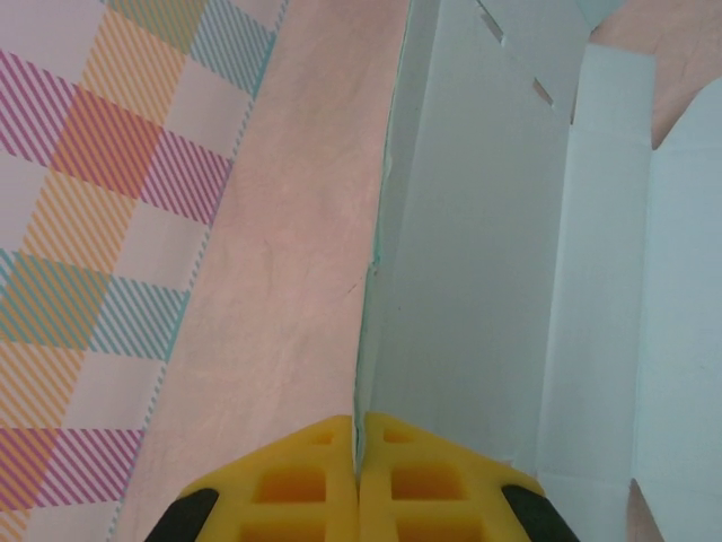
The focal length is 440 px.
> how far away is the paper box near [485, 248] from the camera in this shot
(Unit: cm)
The depth is 14.3 cm.
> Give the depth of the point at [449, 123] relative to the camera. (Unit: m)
I'd say 0.129 m.
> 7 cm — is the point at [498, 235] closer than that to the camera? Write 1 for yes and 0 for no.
0
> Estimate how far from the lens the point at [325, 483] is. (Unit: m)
It's roughly 0.069 m from the lens.
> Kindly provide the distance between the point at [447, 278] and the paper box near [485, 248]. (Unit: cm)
Looks like 2.3 cm.
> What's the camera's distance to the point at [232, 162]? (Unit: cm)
Approximately 56.2 cm.
